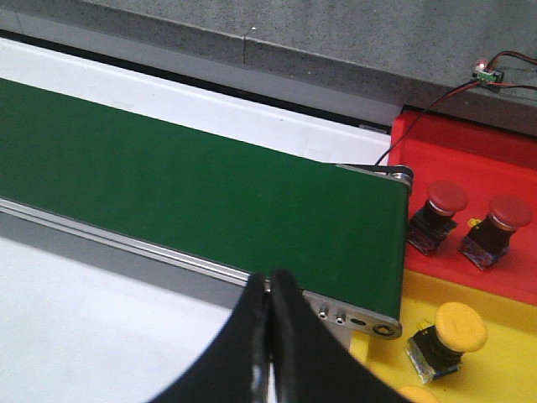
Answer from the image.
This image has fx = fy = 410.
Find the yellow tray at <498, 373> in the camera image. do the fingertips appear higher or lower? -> The fingertips are higher in the camera image.
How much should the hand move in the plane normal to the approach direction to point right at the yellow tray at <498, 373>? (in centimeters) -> The in-plane displacement from the gripper axis to the yellow tray at <498, 373> amounts to 19.6 centimeters right and 20.0 centimeters down.
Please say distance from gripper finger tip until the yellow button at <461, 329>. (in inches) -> The yellow button at <461, 329> is located 9.5 inches from the end effector's fingertips.
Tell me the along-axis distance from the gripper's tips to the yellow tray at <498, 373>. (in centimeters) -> Ignoring sideways offset, the yellow tray at <498, 373> is ahead of the fingertips along the approach axis by 18.4 centimeters.
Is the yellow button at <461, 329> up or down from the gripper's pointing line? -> In gripper coordinates, the vertical direction toward the yellow button at <461, 329> is down.
